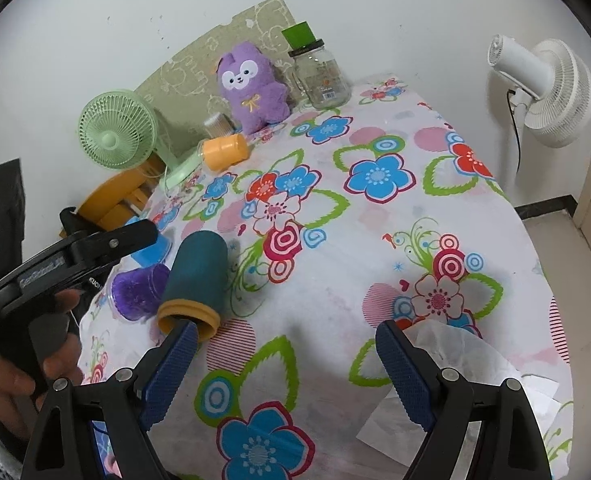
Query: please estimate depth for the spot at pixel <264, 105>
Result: about 487 millimetres
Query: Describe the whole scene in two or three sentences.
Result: A table covered with a colourful floral cloth holds several cups lying on their sides, a purple plush toy, a clear jar with a green top and a crumpled white sheet. A green fan stands at the left, a white fan is at the right, and a pale wall is behind them. Black gripper jaws with blue pads reach in from the bottom, and a hand is visible at the left edge.
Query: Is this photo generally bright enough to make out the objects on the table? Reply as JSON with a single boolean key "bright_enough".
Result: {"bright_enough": true}
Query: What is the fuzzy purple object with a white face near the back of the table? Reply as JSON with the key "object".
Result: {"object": "plush toy"}
